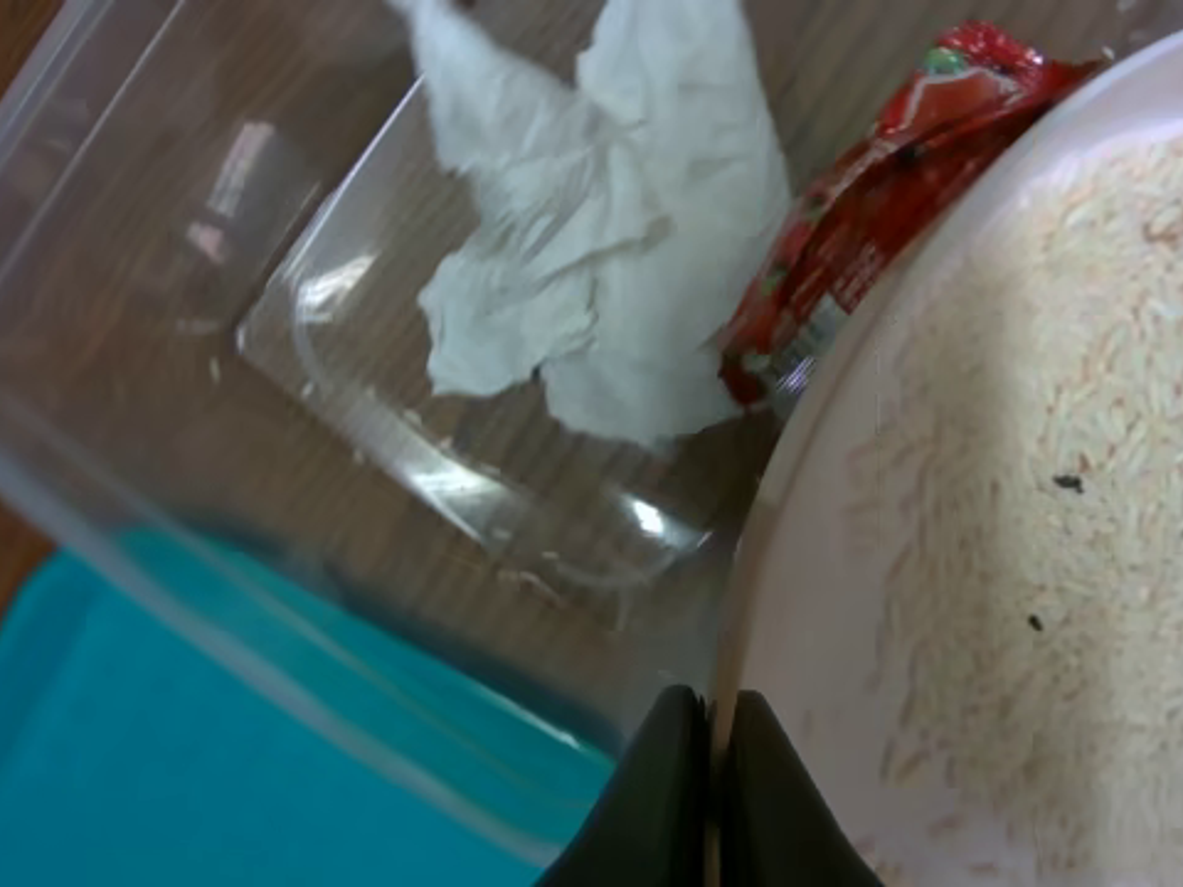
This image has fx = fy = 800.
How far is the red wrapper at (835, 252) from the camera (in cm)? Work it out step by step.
True size: about 12.9 cm
Edge pixels: (722, 376), (1023, 47)
Apparent size = sqrt((1023 - 722)^2 + (376 - 47)^2) = 446 px
Distance from the camera = focal length * true size / apparent size = 800 * 12.9 / 446 = 23.1 cm
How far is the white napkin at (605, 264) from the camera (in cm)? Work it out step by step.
True size: about 11.1 cm
Edge pixels: (585, 53), (623, 438)
Apparent size = sqrt((623 - 585)^2 + (438 - 53)^2) = 387 px
Distance from the camera = focal length * true size / apparent size = 800 * 11.1 / 387 = 22.9 cm
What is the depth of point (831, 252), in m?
0.218
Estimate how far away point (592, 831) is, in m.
0.062
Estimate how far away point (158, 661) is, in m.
0.262
